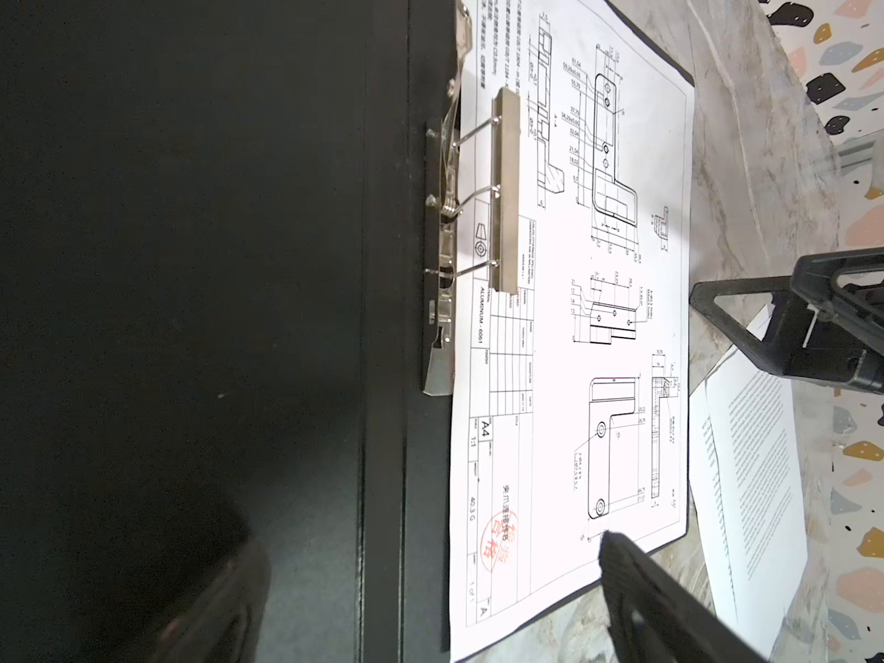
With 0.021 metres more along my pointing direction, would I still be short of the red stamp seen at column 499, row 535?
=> Yes
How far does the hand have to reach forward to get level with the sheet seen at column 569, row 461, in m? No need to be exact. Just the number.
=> 0.08
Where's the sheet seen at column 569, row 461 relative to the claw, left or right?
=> right
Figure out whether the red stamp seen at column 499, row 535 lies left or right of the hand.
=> right
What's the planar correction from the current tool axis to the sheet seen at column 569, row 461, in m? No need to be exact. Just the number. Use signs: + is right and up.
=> (0.07, -0.04)
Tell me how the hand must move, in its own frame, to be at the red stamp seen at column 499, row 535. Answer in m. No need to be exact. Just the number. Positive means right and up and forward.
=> (0.03, -0.05, 0.05)
